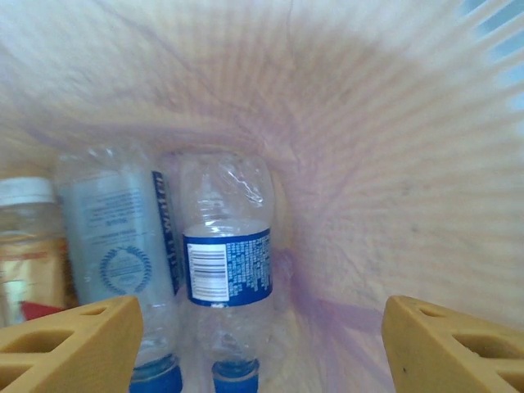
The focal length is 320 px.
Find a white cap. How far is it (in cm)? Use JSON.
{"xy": [17, 190], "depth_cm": 18.8}
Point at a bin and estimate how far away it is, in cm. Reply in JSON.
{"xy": [379, 106], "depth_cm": 10.0}
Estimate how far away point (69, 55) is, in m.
0.11
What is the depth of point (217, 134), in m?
0.20
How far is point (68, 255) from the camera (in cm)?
18.6
